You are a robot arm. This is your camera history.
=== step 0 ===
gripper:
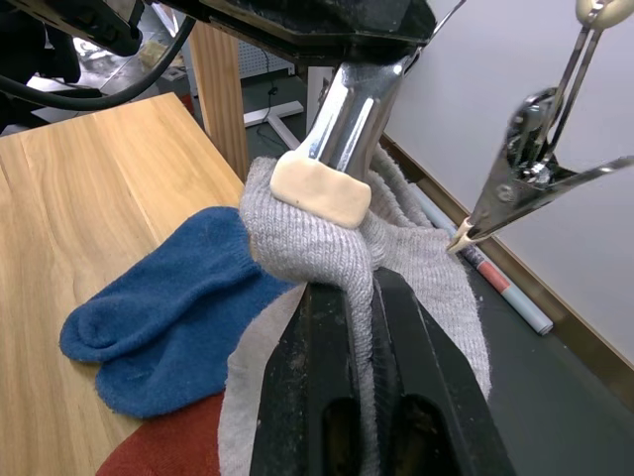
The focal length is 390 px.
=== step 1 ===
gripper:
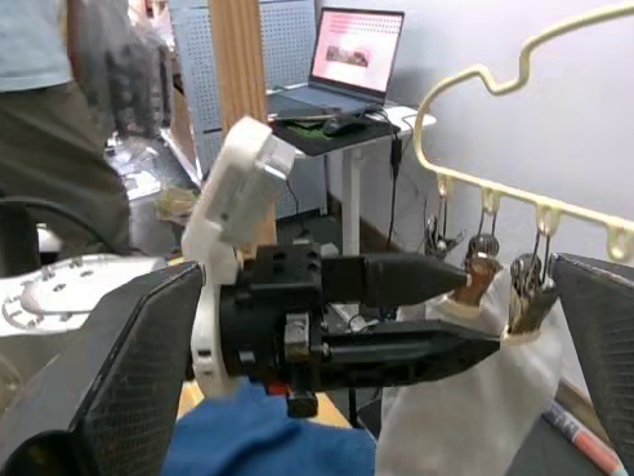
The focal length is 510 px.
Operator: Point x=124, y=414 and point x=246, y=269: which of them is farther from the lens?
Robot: Point x=246, y=269
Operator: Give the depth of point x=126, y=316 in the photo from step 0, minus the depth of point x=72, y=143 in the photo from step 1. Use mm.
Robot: -692 millimetres
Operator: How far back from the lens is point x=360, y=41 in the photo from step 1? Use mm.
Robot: About 1300 millimetres
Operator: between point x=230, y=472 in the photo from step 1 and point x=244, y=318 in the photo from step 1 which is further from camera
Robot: Point x=230, y=472 in the photo from step 1
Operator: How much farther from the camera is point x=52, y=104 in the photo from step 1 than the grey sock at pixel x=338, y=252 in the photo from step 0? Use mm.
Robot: 855 millimetres
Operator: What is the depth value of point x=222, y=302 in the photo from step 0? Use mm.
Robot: About 258 millimetres
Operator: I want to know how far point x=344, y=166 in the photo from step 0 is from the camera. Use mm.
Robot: About 90 millimetres
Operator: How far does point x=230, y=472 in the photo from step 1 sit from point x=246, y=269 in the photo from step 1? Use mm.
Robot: About 223 millimetres
